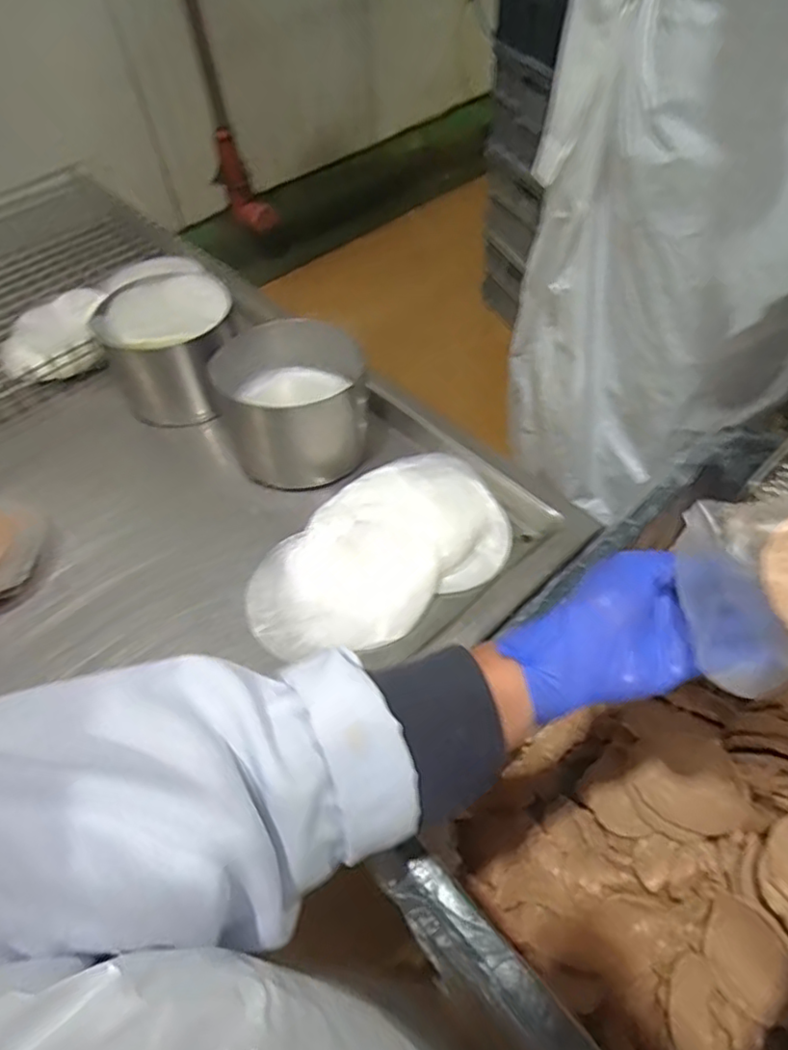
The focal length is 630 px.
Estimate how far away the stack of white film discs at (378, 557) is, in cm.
58.3
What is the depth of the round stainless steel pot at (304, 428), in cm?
65.4
